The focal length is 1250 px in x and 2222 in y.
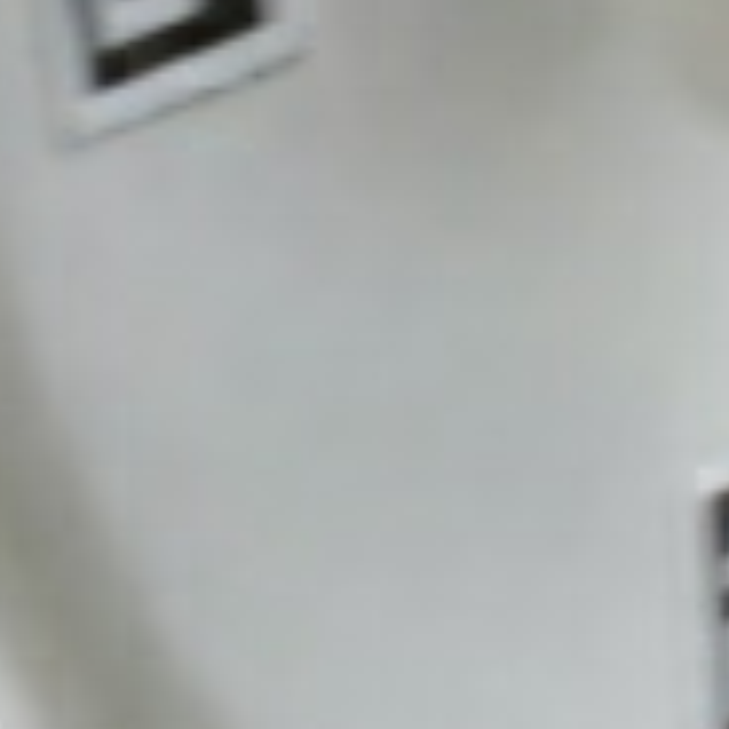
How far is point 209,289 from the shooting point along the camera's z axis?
0.15 meters

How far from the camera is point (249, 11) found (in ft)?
0.47

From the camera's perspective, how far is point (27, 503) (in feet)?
0.51

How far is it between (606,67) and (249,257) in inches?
1.75

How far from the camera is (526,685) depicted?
0.16 m

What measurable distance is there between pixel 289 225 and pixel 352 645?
0.03m

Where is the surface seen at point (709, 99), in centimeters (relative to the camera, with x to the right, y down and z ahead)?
(4.1, -1.8, 14.6)

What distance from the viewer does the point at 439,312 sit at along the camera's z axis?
0.499ft

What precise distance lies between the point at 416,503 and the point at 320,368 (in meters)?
0.02

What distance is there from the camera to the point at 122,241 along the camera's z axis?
0.495 ft

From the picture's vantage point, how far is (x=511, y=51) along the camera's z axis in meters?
0.14

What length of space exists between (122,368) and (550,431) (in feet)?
0.17

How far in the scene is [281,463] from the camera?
0.513 ft

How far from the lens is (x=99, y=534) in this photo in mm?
158

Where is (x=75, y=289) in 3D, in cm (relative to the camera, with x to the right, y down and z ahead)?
(-3.4, -0.5, 15.2)

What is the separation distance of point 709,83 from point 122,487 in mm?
77

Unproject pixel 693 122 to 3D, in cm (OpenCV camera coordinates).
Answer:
(3.9, -1.6, 14.7)
